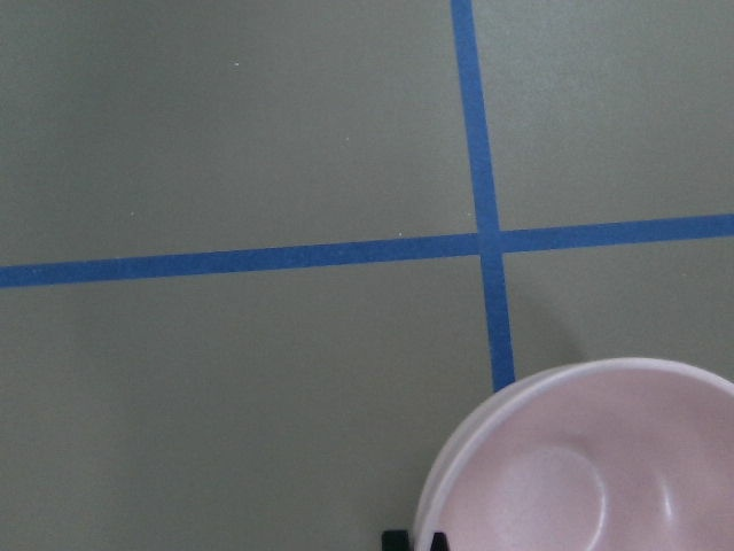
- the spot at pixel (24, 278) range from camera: 244 millimetres
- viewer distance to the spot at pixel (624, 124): 242 millimetres
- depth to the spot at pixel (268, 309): 238 millimetres
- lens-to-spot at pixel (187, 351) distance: 237 millimetres
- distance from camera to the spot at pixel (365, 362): 234 millimetres
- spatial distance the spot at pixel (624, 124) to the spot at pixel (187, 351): 224 millimetres
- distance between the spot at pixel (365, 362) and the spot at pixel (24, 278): 162 millimetres
